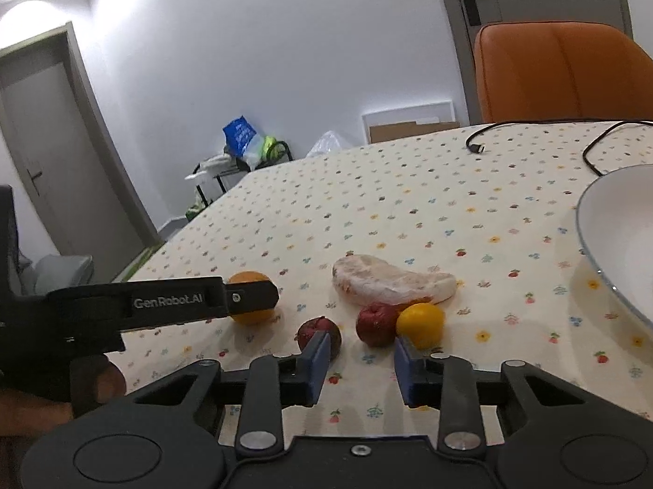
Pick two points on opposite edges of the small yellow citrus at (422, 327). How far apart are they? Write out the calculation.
Actual size: about 2.5 cm
Edge pixels: (396, 327), (443, 327)
Size in pixels = 443 - 396 = 47 px
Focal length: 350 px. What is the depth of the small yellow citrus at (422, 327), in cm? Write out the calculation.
Depth = focal length * actual size / size in pixels = 350 * 2.5 / 47 = 18.6 cm
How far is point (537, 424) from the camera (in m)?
0.06
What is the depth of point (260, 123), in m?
1.85
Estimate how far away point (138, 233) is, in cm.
238.2
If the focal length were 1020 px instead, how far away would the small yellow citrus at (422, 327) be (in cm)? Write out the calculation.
Depth = focal length * actual size / size in pixels = 1020 * 2.5 / 47 = 54.3 cm
